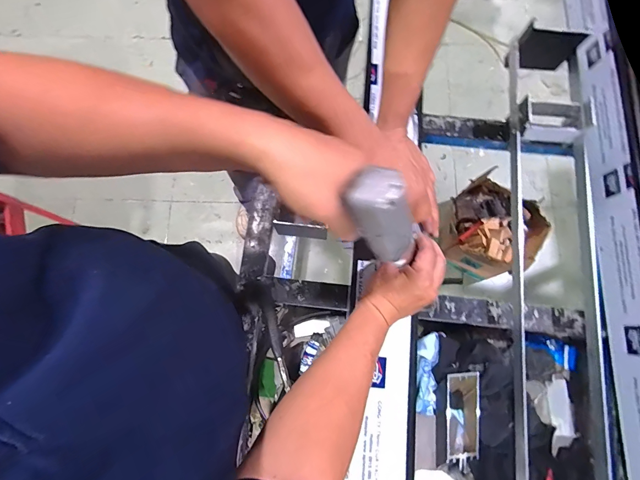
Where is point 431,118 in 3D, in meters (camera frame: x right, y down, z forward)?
(0.212, -0.231, 0.657)

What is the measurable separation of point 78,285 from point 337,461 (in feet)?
0.88

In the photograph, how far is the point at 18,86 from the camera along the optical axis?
0.812 ft

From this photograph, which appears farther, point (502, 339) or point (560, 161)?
point (560, 161)

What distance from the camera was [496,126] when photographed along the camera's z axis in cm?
64.8

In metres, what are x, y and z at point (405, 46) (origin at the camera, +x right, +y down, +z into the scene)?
(0.116, -0.262, 0.468)

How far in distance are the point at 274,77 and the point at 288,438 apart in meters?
0.36

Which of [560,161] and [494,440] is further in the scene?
[560,161]

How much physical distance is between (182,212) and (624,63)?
1.42 m

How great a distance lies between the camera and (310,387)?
1.249 feet

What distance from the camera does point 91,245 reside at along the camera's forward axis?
30.8cm

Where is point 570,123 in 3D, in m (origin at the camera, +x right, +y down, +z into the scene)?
(0.448, -0.208, 0.619)

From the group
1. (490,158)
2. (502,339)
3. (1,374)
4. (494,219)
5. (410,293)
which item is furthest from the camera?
(490,158)

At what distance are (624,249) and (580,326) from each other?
0.14 meters

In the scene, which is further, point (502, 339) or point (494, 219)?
point (494, 219)

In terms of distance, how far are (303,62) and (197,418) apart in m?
0.33

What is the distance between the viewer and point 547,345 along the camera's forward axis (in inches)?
25.07

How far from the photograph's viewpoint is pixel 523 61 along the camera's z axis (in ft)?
2.17

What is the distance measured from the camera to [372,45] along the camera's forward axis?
0.63 m

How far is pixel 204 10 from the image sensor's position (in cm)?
33.0

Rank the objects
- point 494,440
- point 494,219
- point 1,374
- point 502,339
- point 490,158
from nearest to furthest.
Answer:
point 1,374 < point 494,440 < point 502,339 < point 494,219 < point 490,158

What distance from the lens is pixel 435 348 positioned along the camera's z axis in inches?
23.44

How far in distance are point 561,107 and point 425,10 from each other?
333mm
